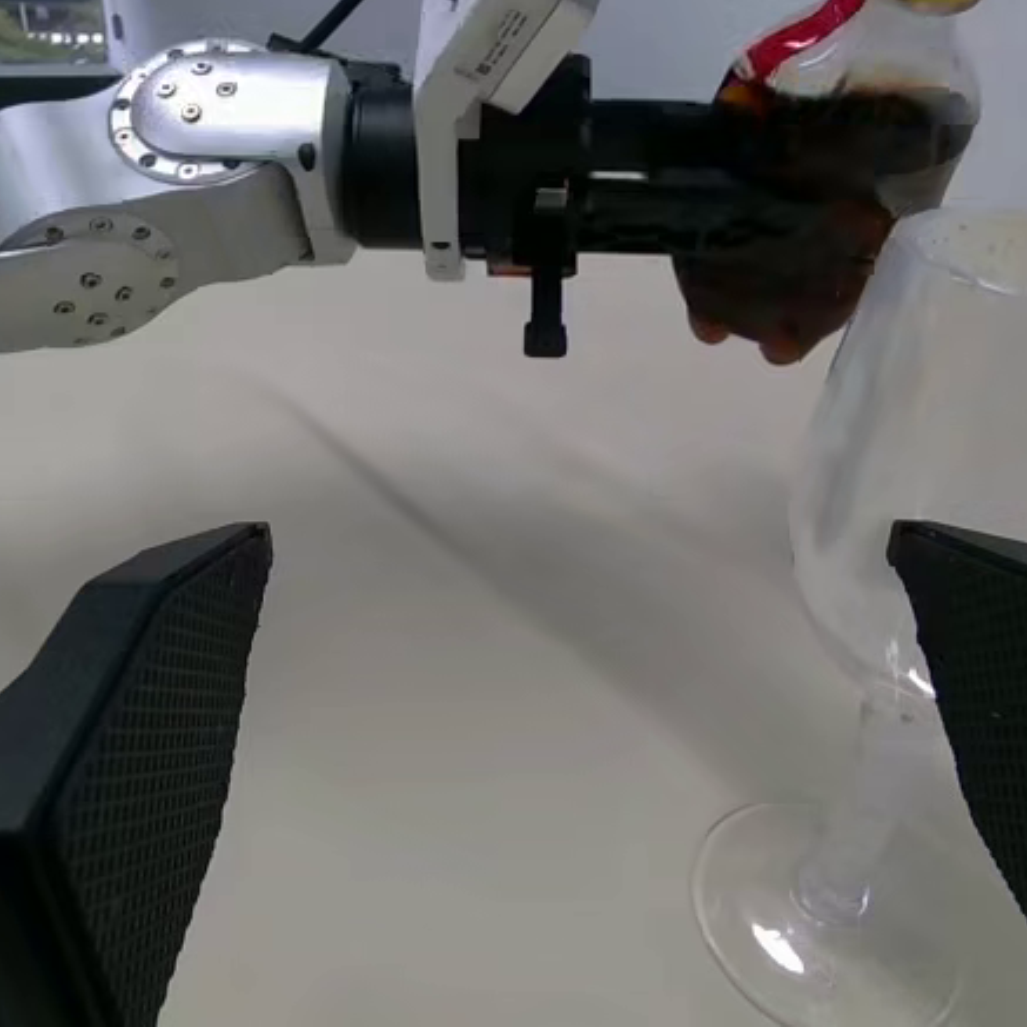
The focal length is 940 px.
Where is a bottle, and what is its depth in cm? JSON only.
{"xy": [861, 92], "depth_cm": 22.2}
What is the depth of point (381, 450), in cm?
38.6
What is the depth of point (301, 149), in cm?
23.9
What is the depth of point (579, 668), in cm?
28.5
